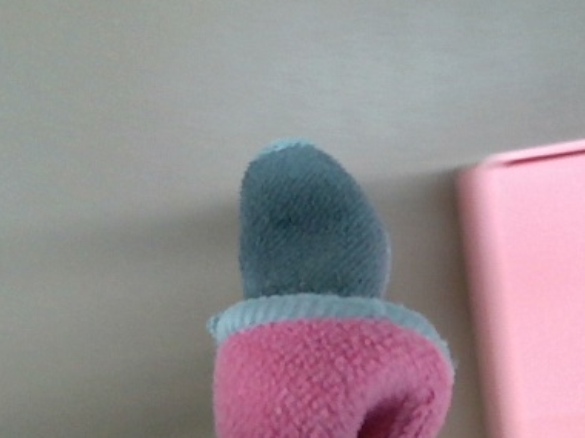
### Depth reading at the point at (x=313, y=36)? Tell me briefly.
Somewhere near 389 mm.

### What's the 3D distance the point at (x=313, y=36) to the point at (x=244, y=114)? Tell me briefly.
It's about 67 mm.

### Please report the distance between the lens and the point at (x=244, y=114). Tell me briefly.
The depth is 398 mm.

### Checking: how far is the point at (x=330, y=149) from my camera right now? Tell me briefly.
Close to 397 mm.

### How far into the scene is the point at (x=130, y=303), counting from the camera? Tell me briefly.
The depth is 419 mm.

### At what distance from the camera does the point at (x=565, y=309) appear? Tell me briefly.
391 mm from the camera.

